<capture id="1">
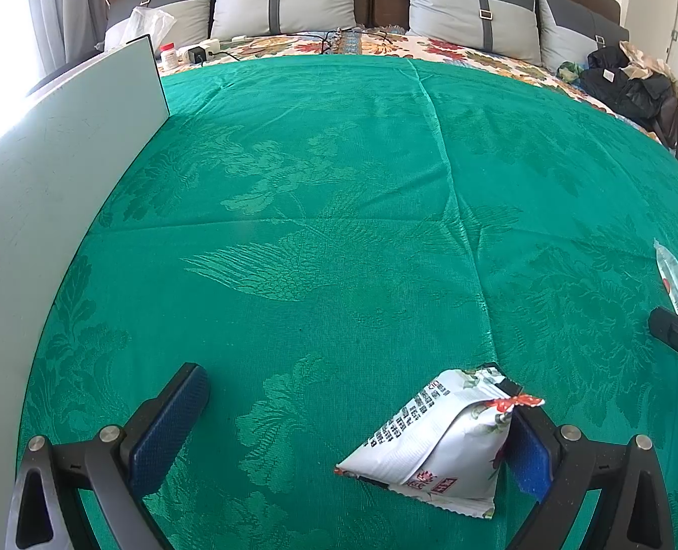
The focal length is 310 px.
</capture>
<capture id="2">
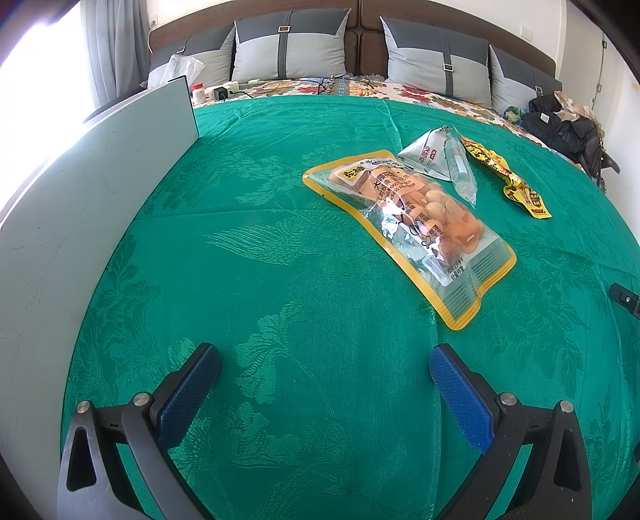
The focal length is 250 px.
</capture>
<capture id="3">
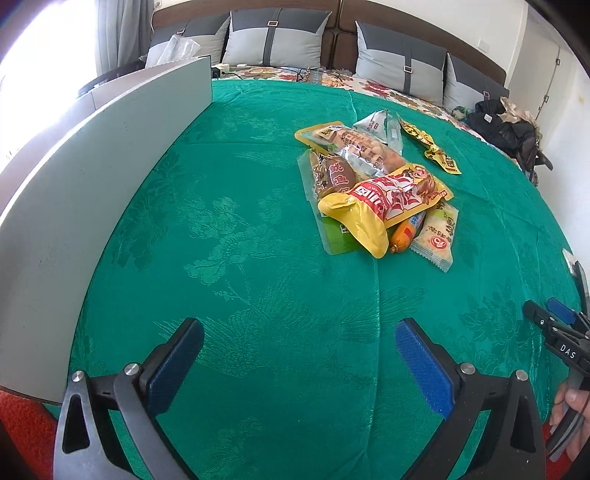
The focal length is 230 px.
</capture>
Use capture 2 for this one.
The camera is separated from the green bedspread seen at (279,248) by 0.152 meters.
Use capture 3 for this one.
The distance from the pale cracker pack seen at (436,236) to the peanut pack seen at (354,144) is 0.136 meters.
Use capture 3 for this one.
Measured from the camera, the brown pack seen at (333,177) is 0.189 meters away.
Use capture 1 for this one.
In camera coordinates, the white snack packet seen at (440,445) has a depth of 0.077 meters.
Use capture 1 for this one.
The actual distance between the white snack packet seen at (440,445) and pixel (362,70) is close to 0.397 meters.
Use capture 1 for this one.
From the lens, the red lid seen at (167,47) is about 0.634 meters away.
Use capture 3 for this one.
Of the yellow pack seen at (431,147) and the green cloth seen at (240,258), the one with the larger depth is the yellow pack.
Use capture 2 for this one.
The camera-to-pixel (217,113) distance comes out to 0.349 meters.
